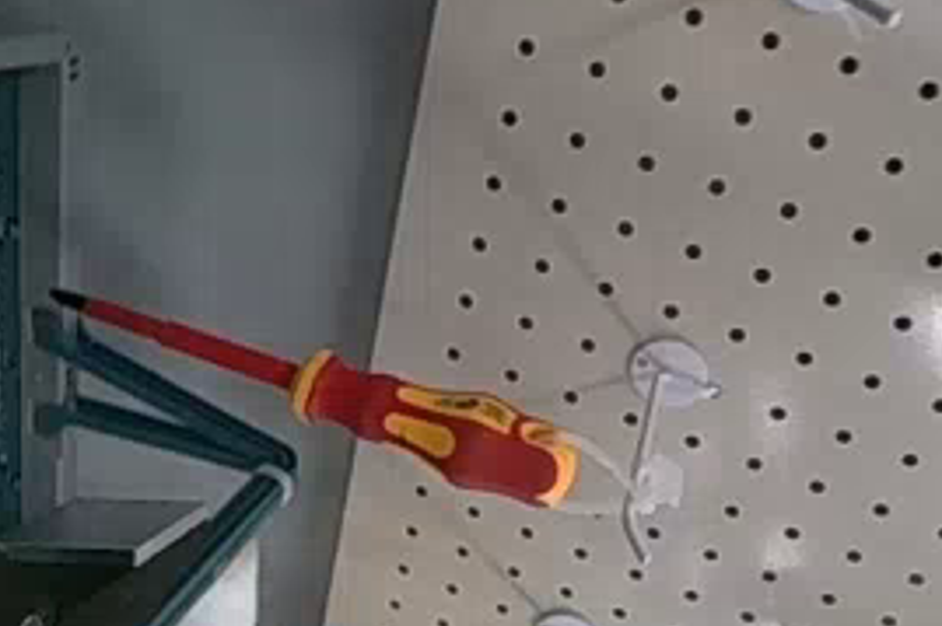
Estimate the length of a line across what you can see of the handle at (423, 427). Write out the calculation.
Physical span ≈ 10.0 cm
Edge pixels: (292, 391), (575, 469)
Span in the image = √((575 - 292)² + (469 - 391)²) = 294 px
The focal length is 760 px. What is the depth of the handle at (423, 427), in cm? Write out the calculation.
Depth = focal length × physical span / span in the image = 760 × 10.0 / 294 = 25.9 cm
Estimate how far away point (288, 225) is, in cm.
37.9
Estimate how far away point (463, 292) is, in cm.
33.9
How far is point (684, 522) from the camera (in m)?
0.357
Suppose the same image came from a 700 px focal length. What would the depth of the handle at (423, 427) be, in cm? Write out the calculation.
Depth = focal length × physical span / span in the image = 700 × 10.0 / 294 = 23.8 cm
